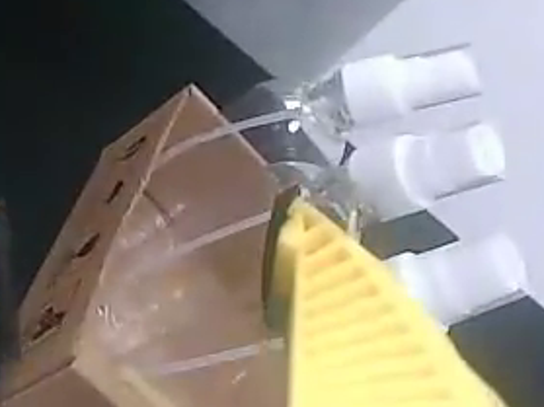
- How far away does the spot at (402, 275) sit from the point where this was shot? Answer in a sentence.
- The distance from the camera to the spot at (402, 275) is 24 cm.
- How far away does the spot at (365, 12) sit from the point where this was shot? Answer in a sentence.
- The distance from the camera to the spot at (365, 12) is 55 cm.
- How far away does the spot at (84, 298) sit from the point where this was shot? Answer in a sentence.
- The distance from the camera to the spot at (84, 298) is 25 cm.
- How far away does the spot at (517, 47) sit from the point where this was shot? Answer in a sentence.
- The distance from the camera to the spot at (517, 47) is 78 cm.
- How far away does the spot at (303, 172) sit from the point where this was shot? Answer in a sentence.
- The distance from the camera to the spot at (303, 172) is 29 cm.
